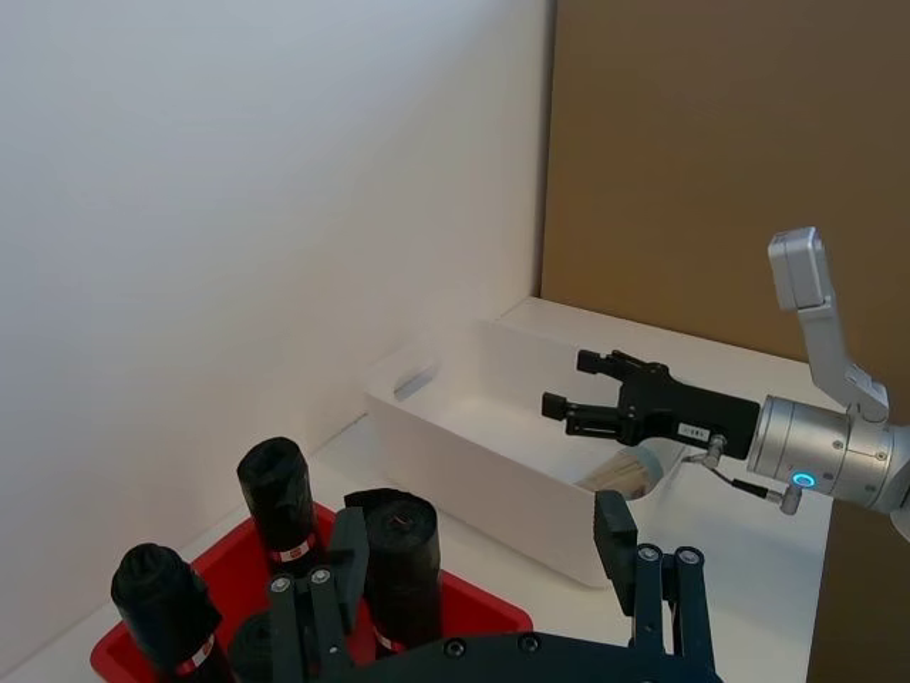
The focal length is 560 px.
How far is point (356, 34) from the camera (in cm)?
54.1
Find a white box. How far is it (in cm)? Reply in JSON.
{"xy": [452, 404], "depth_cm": 68.5}
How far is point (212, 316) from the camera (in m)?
0.49
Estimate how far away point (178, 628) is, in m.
0.31
